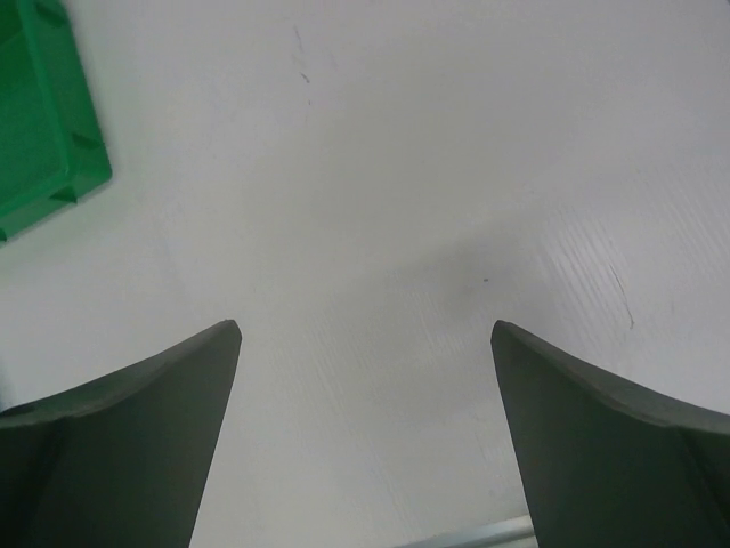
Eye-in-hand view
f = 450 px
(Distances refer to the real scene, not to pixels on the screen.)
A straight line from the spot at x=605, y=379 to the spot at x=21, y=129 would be 66 cm long.
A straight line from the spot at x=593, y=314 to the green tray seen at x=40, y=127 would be 61 cm long.
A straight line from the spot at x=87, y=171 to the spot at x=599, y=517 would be 51 cm long.
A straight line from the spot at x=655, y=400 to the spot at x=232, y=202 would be 41 cm long.
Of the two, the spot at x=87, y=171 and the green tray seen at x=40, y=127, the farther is the green tray seen at x=40, y=127.
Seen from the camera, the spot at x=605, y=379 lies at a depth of 9 cm.
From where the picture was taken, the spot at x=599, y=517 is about 8 cm away.
